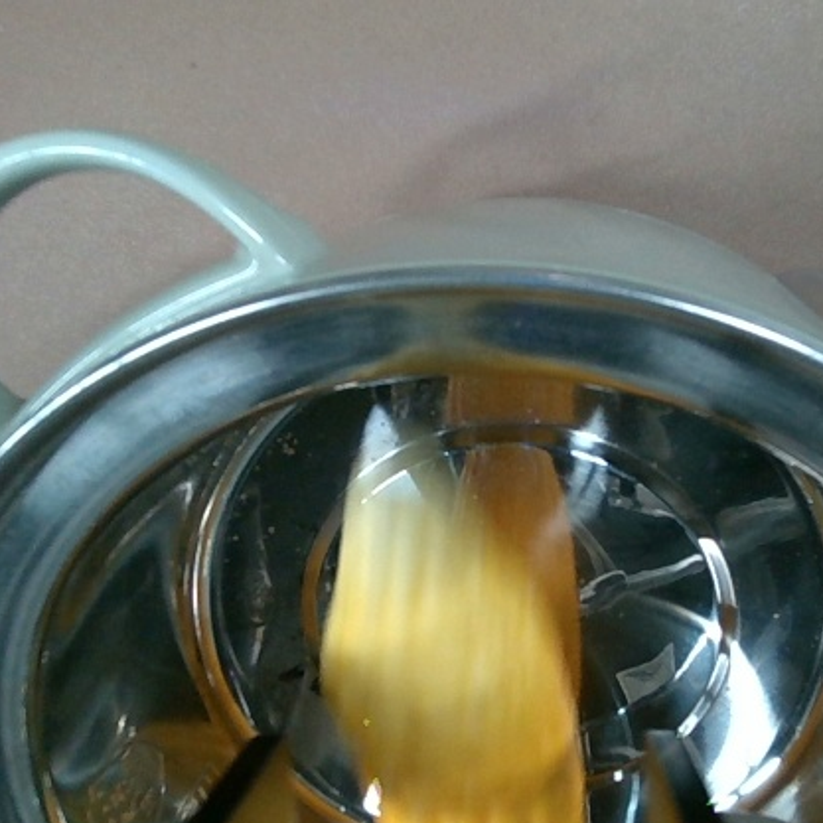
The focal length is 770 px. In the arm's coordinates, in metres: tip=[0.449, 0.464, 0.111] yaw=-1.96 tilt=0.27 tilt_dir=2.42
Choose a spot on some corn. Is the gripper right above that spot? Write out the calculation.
Corn: at (458, 672)
Spot straight below the gripper: (471, 754)
Gap right in the picture ≈ -0.001 m
Gap up in the picture ≈ 0.023 m
Picture right, in the arm's axes = (cos(yaw), sin(yaw)) = (cos(-1.96), sin(-1.96)) = (-0.379, -0.925)
Picture up, in the arm's axes = (-sin(yaw), cos(yaw)) = (0.925, -0.379)
Move = gap right × picture right + gap up × picture up = -0.001 × (-0.379, -0.925) + 0.023 × (0.925, -0.379) = (0.022, -0.008) m
Goal = tip + move = (0.449, 0.464) + (0.022, -0.008) = (0.471, 0.456) m
Length of the move = √(0.022² + (-0.008)²) = 0.023 m
Lined up (within 0.02 m)? 0.023 ≥ 0.02, so no
